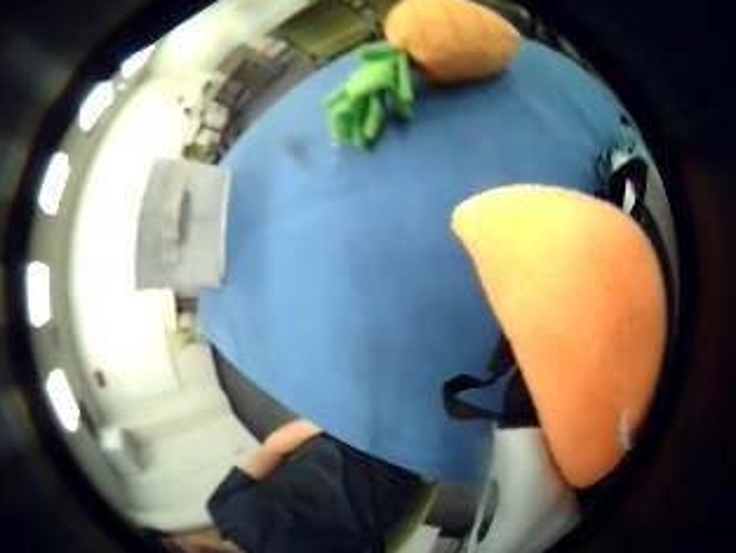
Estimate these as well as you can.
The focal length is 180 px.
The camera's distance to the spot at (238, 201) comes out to 221 millimeters.
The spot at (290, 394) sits 179 millimeters from the camera.
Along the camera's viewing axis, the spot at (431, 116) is 95 millimeters out.
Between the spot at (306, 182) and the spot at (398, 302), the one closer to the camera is the spot at (398, 302).
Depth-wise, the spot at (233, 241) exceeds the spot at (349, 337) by 93 millimeters.
